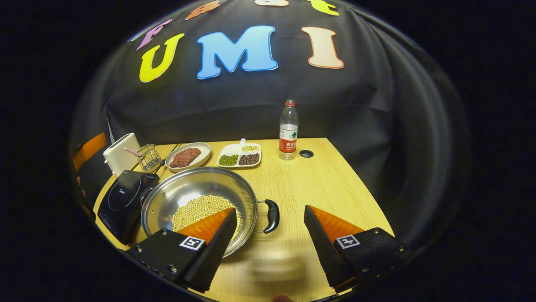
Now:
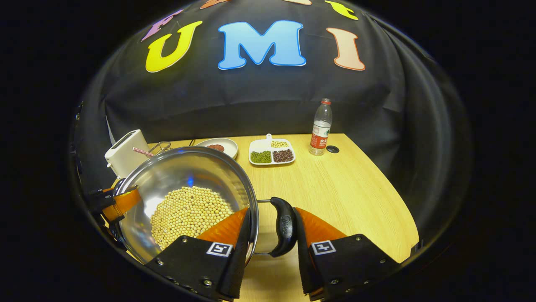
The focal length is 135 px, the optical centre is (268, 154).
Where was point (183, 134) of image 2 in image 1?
[169, 139]
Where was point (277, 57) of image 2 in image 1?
[249, 63]
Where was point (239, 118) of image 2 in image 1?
[217, 123]
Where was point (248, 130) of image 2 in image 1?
[225, 135]
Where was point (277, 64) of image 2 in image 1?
[249, 70]
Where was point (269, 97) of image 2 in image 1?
[243, 103]
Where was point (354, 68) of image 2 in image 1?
[331, 67]
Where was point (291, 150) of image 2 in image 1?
[259, 154]
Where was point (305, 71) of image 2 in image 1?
[277, 74]
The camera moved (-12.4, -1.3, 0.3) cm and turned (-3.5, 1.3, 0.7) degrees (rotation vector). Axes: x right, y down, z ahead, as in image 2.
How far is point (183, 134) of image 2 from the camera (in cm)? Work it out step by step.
Match in image 1: (169, 139)
Lens distortion: too large to triangulate
Depth ≈ 57.4 cm
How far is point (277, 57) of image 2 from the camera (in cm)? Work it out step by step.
Match in image 1: (249, 63)
Lens distortion: too large to triangulate
Depth ≈ 38.8 cm
